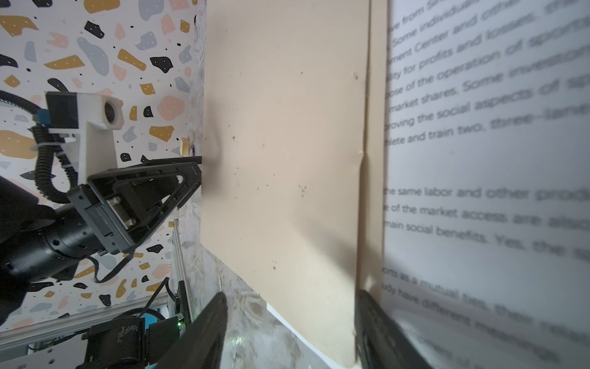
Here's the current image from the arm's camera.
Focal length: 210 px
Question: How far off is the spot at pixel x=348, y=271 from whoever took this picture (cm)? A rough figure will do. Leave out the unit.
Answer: 10

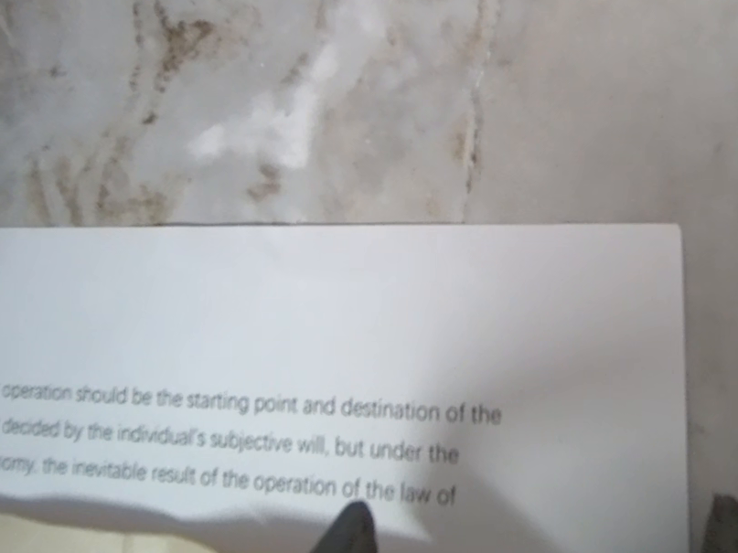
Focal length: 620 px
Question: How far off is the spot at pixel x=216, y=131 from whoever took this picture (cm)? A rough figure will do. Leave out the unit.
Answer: 13

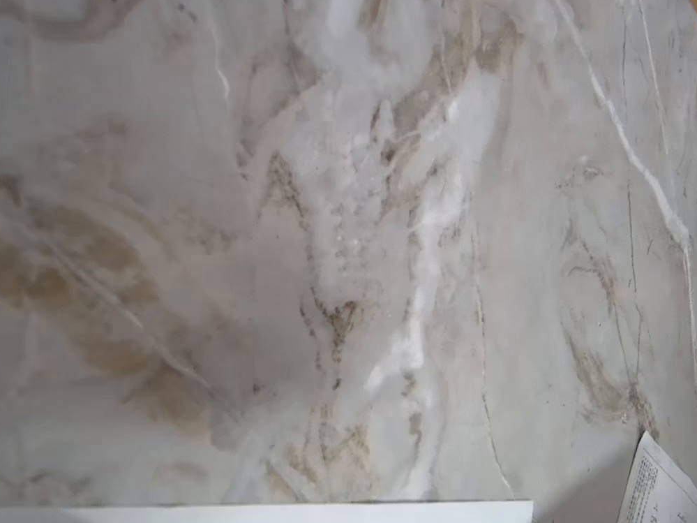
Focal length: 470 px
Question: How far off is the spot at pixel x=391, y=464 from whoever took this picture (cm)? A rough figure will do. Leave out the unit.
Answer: 14

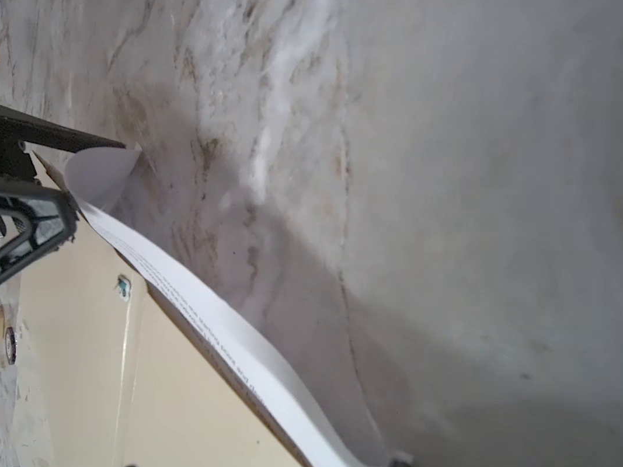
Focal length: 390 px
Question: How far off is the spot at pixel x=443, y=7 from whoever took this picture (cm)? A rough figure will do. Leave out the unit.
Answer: 9

